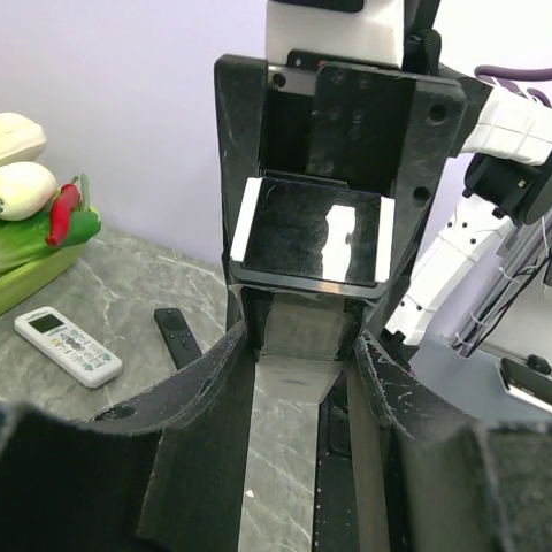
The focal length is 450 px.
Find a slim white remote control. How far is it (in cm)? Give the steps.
Position in the image: (46, 328)
Edge pixels: (55, 361), (80, 330)
Size in the image = sqrt((80 - 55)**2 + (361 - 330)**2) = 40 px
Physical size ~ 4.8 cm
Depth = focal length * physical size / size in the image = 450 * 4.8 / 40 = 54.0 cm
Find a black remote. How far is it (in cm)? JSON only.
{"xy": [182, 345], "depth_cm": 60.2}
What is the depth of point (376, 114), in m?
0.18
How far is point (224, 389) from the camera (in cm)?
9.4
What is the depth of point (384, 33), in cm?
18.3
